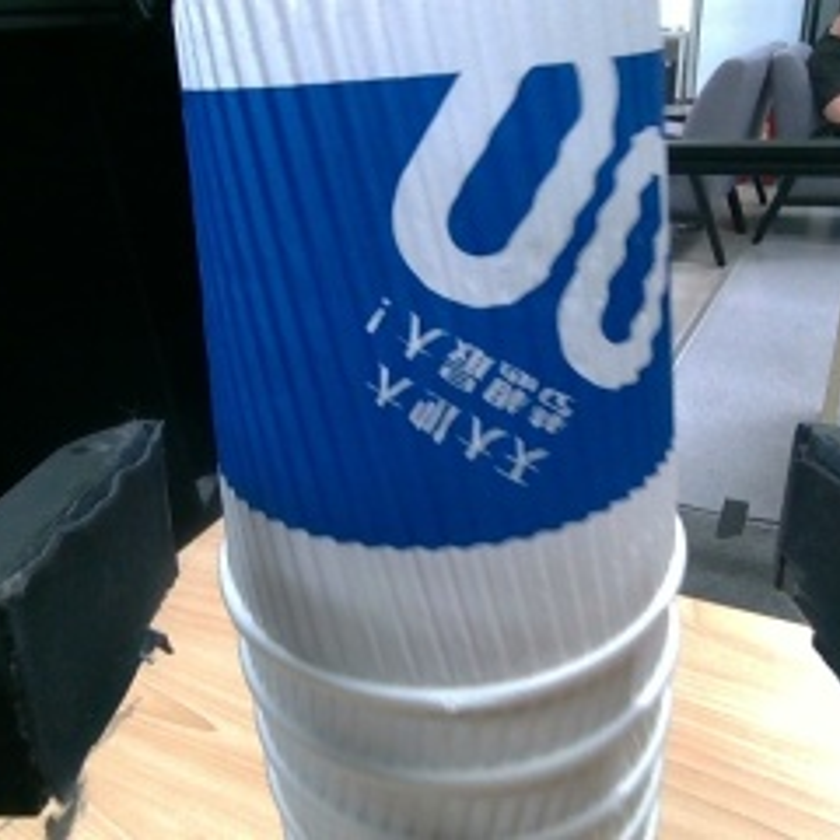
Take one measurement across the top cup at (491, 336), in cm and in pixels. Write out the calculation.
True span ≈ 5.7 cm
Edge pixels: (209, 344), (667, 332)
Apparent span = √((667 − 209)² + (344 − 332)²) = 458 px
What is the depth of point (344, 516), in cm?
7.8
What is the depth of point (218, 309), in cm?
8.1
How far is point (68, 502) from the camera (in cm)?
7.4
